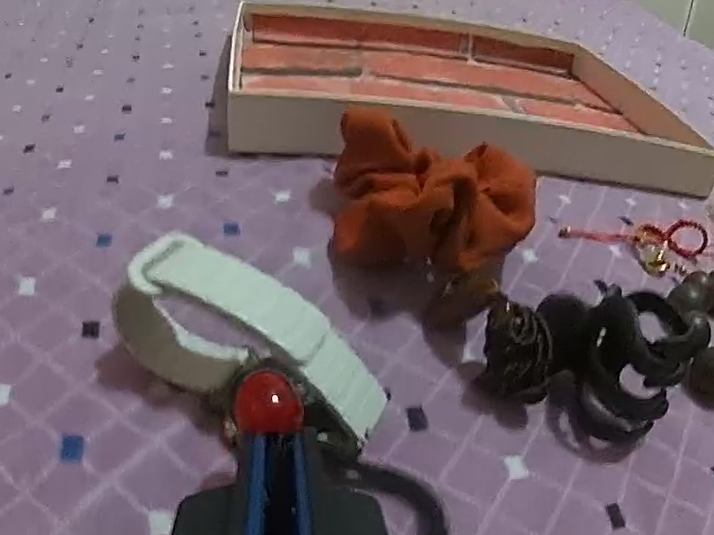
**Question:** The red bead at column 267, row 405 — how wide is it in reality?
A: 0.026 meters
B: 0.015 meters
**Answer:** B: 0.015 meters

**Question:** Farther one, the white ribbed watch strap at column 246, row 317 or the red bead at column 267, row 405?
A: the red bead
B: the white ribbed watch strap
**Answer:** B: the white ribbed watch strap

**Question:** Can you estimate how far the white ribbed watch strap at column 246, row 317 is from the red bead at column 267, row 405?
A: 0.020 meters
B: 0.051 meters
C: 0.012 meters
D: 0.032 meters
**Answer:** D: 0.032 meters

